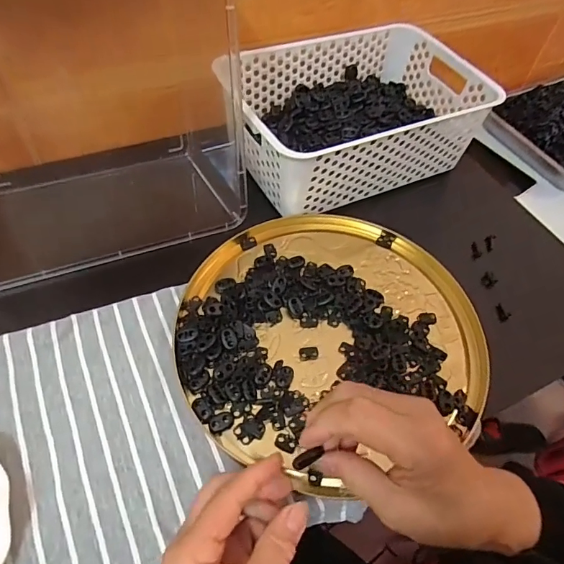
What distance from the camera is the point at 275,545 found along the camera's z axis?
254mm

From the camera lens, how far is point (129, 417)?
0.379 meters

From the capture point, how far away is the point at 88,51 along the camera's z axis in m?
0.506

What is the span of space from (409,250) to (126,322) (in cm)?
31.6

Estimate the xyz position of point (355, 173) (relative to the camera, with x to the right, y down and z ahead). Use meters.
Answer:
(0.085, -0.124, 0.506)

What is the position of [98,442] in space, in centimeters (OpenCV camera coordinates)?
(-15.1, 13.2, 36.5)

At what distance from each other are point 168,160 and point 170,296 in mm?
204

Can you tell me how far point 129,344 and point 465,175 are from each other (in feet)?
1.580

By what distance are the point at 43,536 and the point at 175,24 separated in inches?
20.53

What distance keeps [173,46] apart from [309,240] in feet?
0.929

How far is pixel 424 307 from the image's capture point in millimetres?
462

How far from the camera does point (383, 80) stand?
66.5cm

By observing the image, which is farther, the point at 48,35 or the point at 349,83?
the point at 349,83

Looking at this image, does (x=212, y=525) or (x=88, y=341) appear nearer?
(x=212, y=525)

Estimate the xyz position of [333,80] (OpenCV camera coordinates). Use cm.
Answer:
(7.3, -28.7, 62.8)

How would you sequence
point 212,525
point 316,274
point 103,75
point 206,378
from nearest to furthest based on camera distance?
1. point 212,525
2. point 206,378
3. point 316,274
4. point 103,75

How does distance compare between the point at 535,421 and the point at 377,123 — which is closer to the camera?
the point at 377,123

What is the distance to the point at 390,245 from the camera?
51.2 cm

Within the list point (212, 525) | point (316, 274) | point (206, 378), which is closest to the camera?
point (212, 525)

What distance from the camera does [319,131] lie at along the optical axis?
57.3cm

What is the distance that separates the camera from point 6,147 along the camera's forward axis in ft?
1.739

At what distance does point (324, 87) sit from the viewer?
0.617 meters

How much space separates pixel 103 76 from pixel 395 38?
0.400 meters
